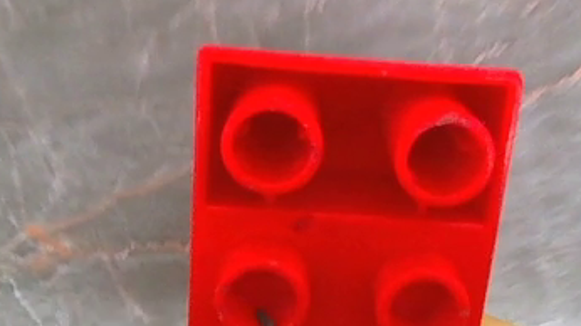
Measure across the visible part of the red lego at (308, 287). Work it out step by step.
Physical span: about 3.0 cm
Edges: (192, 283), (485, 294)
Span in the image = sqrt((485 - 192)^2 + (294 - 283)^2) = 293 px
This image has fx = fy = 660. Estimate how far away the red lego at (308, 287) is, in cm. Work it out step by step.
Depth = focal length * physical span / span in the image = 660 * 3.0 / 293 = 6.8 cm
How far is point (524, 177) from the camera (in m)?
0.133
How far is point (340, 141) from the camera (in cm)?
6.5
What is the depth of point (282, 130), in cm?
6.5
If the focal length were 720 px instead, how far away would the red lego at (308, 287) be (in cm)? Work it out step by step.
Depth = focal length * physical span / span in the image = 720 * 3.0 / 293 = 7.4 cm
